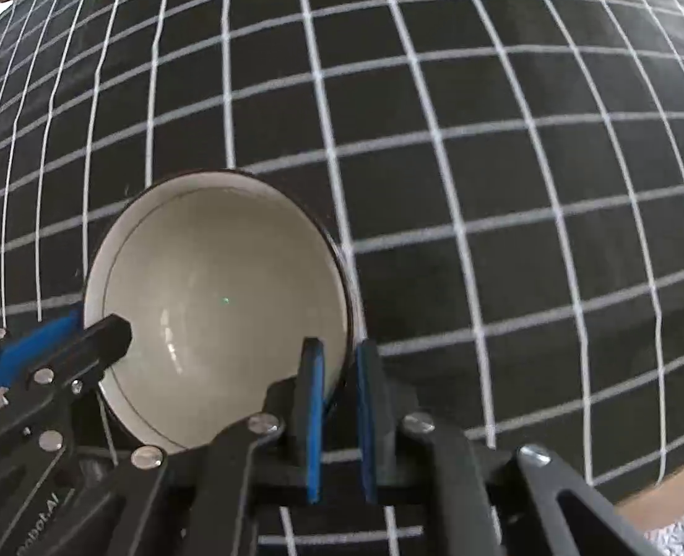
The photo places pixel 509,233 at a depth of 158 millimetres.
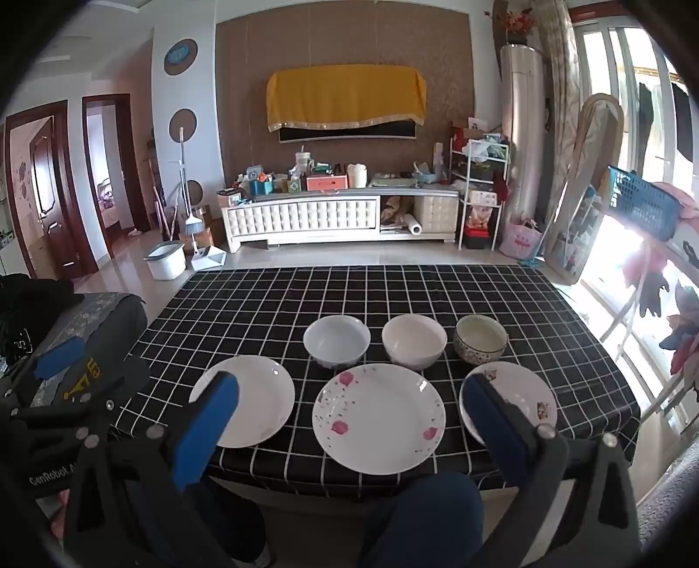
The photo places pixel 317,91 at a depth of 1527 millimetres.
